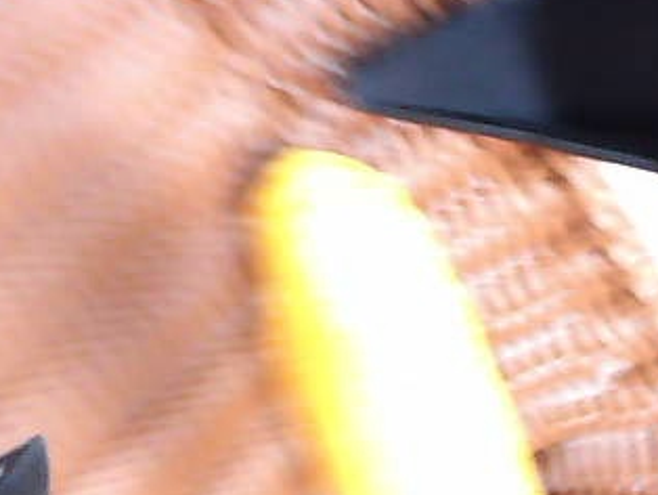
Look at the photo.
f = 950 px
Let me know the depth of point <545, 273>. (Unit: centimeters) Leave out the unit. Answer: 26.2
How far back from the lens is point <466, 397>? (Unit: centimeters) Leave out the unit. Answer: 24.3
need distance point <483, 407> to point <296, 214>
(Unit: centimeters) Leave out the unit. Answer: 7.1
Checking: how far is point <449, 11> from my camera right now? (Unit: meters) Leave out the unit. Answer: 0.214
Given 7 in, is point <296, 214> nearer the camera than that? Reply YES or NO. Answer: NO
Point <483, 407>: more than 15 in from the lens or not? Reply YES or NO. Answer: NO
